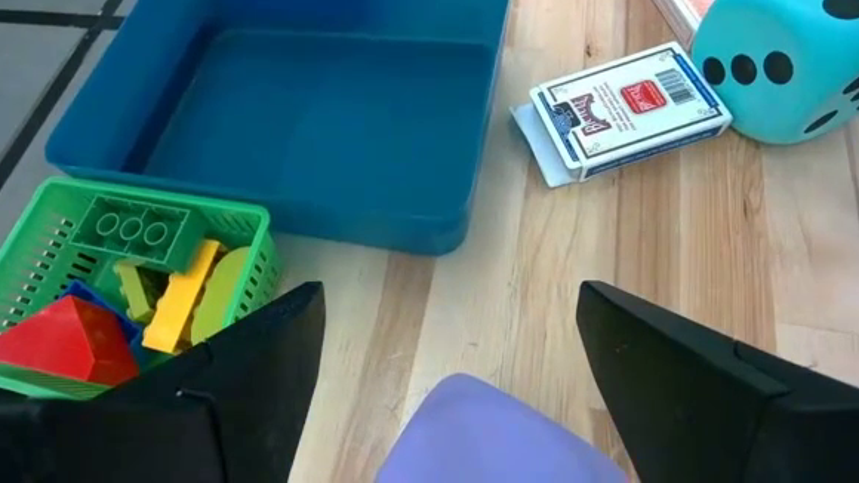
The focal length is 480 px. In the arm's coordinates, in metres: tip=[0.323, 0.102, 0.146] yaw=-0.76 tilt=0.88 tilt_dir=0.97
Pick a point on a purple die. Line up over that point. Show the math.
Purple die: at (508, 431)
Spot straight below the gripper: (496, 408)
Gap right in the picture ~ 0.007 m
Gap up in the picture ~ -0.019 m
Picture right, in the arm's axes = (cos(yaw), sin(yaw)) = (cos(-0.76), sin(-0.76)) = (0.725, -0.689)
Picture up, in the arm's axes = (-sin(yaw), cos(yaw)) = (0.689, 0.725)
Move = gap right * picture right + gap up * picture up = 0.007 * (0.725, -0.689) + (-0.019) * (0.689, 0.725) = (-0.008, -0.019) m
New position = tip + move = (0.323, 0.102) + (-0.008, -0.019) = (0.315, 0.083) m
Length of the move = sqrt((-0.008)**2 + (-0.019)**2) = 0.021 m
Lined up already (within 0.02 m)? 0.021 >= 0.02, so no
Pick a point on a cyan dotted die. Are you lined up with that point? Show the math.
Cyan dotted die: at (813, 39)
Spot straight below the gripper: (496, 408)
Gap right in the picture ~ 0.160 m
Gap up in the picture ~ 0.141 m
Picture right, in the arm's axes = (cos(yaw), sin(yaw)) = (cos(-0.76), sin(-0.76)) = (0.725, -0.689)
Picture up, in the arm's axes = (-sin(yaw), cos(yaw)) = (0.689, 0.725)
Move = gap right * picture right + gap up * picture up = 0.160 * (0.725, -0.689) + 0.141 * (0.689, 0.725) = (0.213, -0.008) m
New position = tip + move = (0.323, 0.102) + (0.213, -0.008) = (0.536, 0.094) m
Length of the move = sqrt(0.213**2 + (-0.008)**2) = 0.213 m
Lined up (within 0.02 m)? 0.213 >= 0.02, so no
